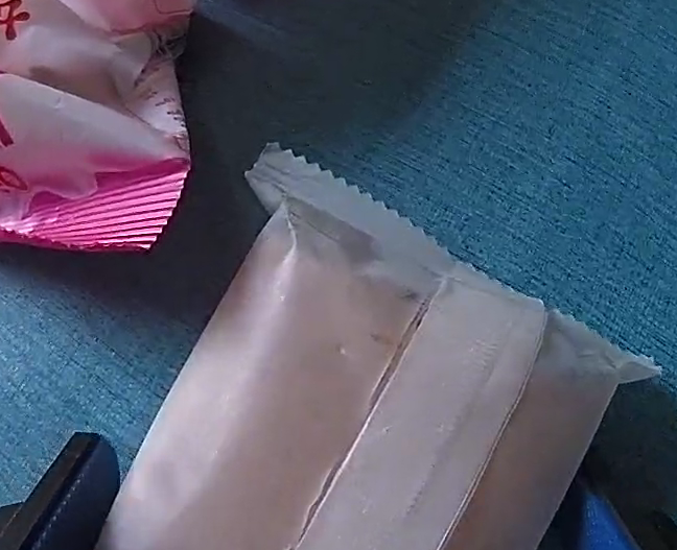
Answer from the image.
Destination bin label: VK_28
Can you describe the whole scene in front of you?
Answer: A pale, translucent packet with a crimped, zigzag edge and a seam down its face is between my dark gripper jaws. Part of a pink and white bag with red markings is at the upper left. Both are above or on a blue-green, fabric-like surface.
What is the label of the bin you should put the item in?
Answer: VK_28
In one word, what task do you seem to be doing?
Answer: Grasping
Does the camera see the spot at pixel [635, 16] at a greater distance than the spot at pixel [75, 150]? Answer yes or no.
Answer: yes
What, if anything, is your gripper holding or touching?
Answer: A pale, translucent packet is between my jaws, and it seems to be held there.
